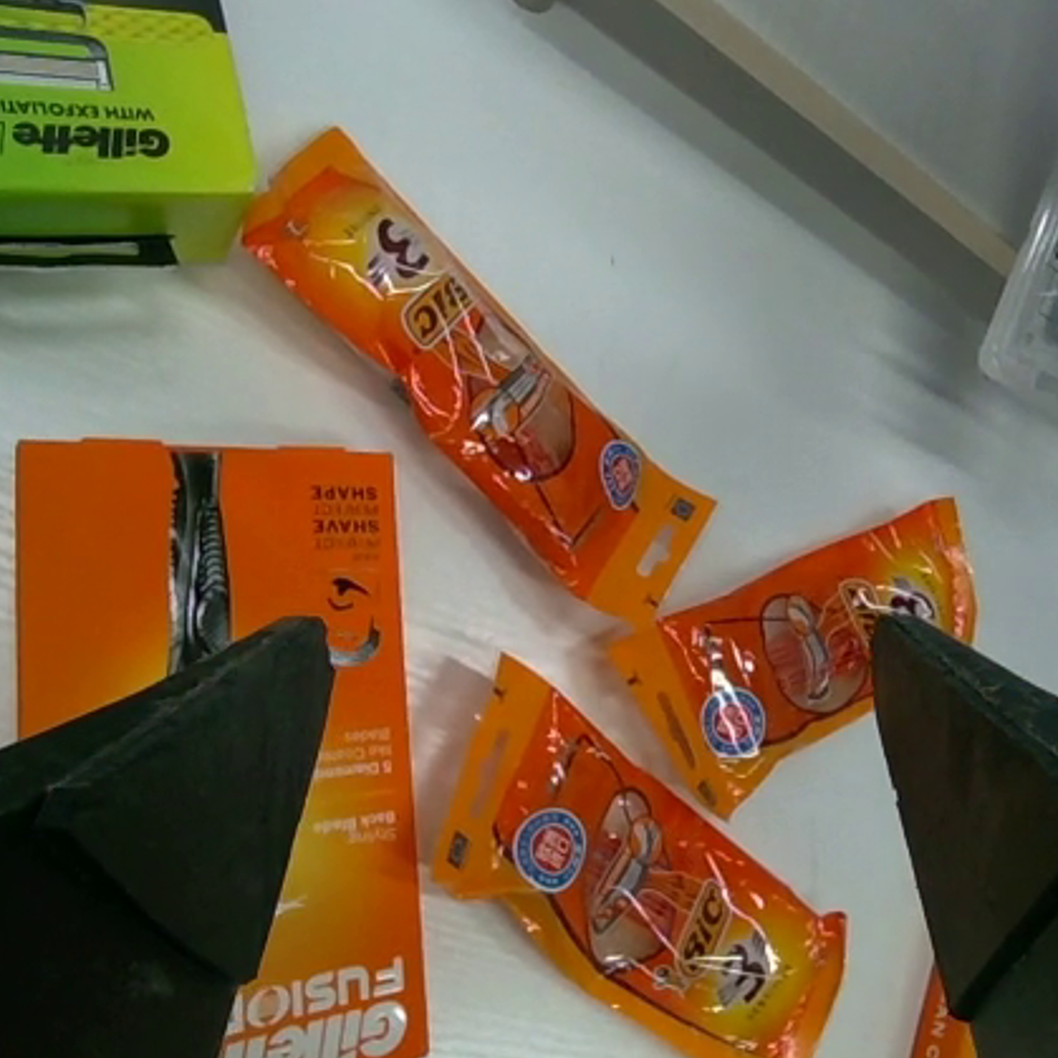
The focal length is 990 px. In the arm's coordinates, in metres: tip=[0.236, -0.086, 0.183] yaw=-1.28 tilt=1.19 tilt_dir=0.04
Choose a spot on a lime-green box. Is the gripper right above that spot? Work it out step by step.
Lime-green box: at (34, 109)
Spot straight below the gripper: (305, 699)
Error right in the image ≈ -0.088 m
Error up in the image ≈ 0.135 m
Image right, in the arm's axes = (cos(yaw), sin(yaw)) = (cos(-1.28), sin(-1.28)) = (0.287, -0.958)
Image up, in the arm's axes = (-sin(yaw), cos(yaw)) = (0.958, 0.287)
Move = error right × image right + error up × image up = -0.088 × (0.287, -0.958) + 0.135 × (0.958, 0.287) = (0.104, 0.123) m
New position = tip + move = (0.236, -0.086) + (0.104, 0.123) = (0.340, 0.037) m
Length of the move = √(0.104² + 0.123²) = 0.161 m
Lined up (within 0.02 m)? 0.161 ≥ 0.02, so no
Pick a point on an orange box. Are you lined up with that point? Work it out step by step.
Orange box: at (157, 551)
Spot straight below the gripper: (305, 699)
Error right in the image ≈ -0.048 m
Error up in the image ≈ 0.036 m
Image right, in the arm's axes = (cos(yaw), sin(yaw)) = (cos(-1.28), sin(-1.28)) = (0.287, -0.958)
Image up, in the arm's axes = (-sin(yaw), cos(yaw)) = (0.958, 0.287)
Move = error right × image right + error up × image up = -0.048 × (0.287, -0.958) + 0.036 × (0.958, 0.287) = (0.021, 0.056) m
New position = tip + move = (0.236, -0.086) + (0.021, 0.056) = (0.257, -0.030) m
Length of the move = √(0.021² + 0.056²) = 0.060 m
Lined up (within 0.02 m)? 0.060 ≥ 0.02, so no
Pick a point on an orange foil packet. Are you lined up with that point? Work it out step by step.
Orange foil packet: at (746, 677)
Spot straight below the gripper: (305, 699)
Error right in the image ≈ 0.154 m
Error up in the image ≈ 0.011 m
Image right, in the arm's axes = (cos(yaw), sin(yaw)) = (cos(-1.28), sin(-1.28)) = (0.287, -0.958)
Image up, in the arm's axes = (-sin(yaw), cos(yaw)) = (0.958, 0.287)
Move = error right × image right + error up × image up = 0.154 × (0.287, -0.958) + 0.011 × (0.958, 0.287) = (0.055, -0.144) m
New position = tip + move = (0.236, -0.086) + (0.055, -0.144) = (0.291, -0.230) m
Length of the move = √(0.055² + (-0.144)²) = 0.154 m
Lined up (within 0.02 m)? 0.154 ≥ 0.02, so no
